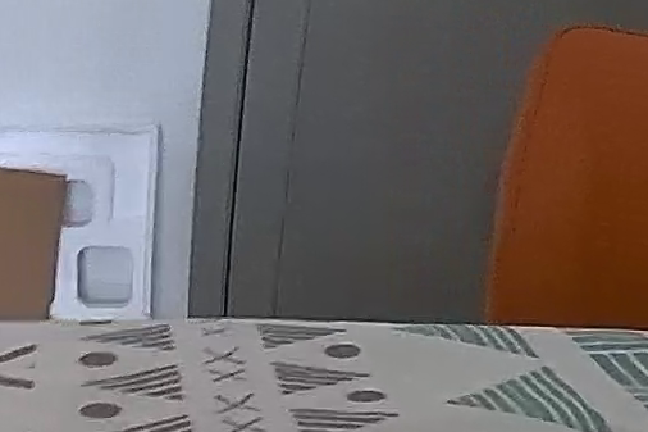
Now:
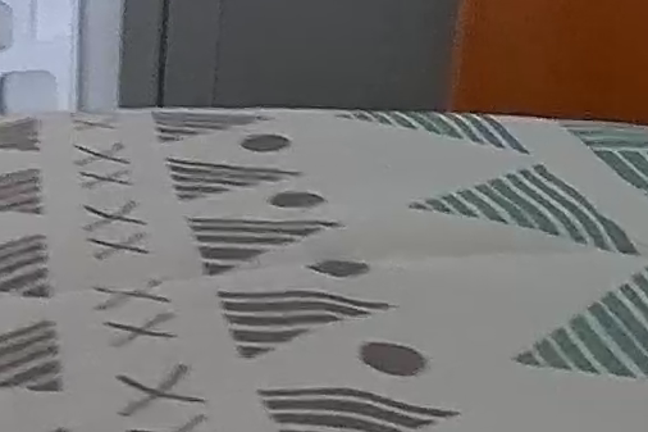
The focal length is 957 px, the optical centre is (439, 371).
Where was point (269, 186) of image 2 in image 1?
[346, 385]
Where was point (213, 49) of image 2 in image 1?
[276, 233]
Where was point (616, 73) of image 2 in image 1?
[625, 276]
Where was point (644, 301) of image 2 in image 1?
out of view
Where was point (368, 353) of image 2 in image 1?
out of view
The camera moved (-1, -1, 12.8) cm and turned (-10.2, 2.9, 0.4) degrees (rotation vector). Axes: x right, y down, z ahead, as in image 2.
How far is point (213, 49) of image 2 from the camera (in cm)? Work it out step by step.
Same point in image 1: (276, 233)
Lens distortion: too large to triangulate
Estimated depth ≈ 150.1 cm
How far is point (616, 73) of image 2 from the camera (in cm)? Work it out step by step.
Same point in image 1: (625, 276)
Lens distortion: too large to triangulate
Estimated depth ≈ 64.5 cm
